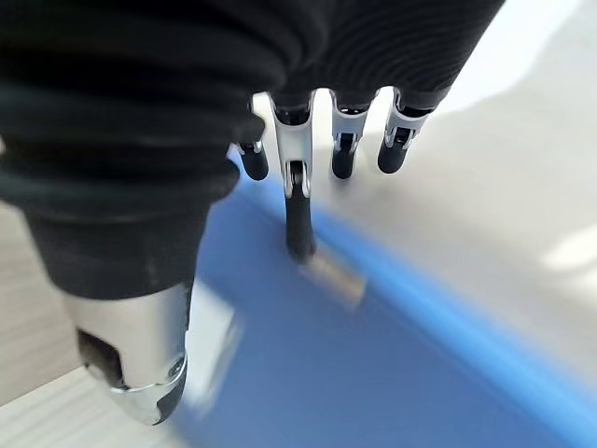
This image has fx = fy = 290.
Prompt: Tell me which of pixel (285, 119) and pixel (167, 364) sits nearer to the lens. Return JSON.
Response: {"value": "pixel (167, 364)"}

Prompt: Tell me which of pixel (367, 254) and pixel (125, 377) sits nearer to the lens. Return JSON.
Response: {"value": "pixel (125, 377)"}

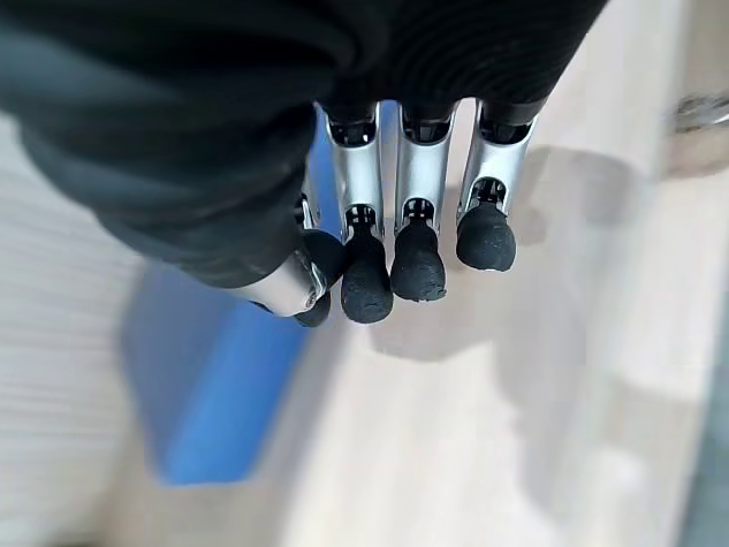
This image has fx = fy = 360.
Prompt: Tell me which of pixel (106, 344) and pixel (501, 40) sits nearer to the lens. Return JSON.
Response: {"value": "pixel (501, 40)"}

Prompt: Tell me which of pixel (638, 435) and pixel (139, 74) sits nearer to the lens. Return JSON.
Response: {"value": "pixel (139, 74)"}

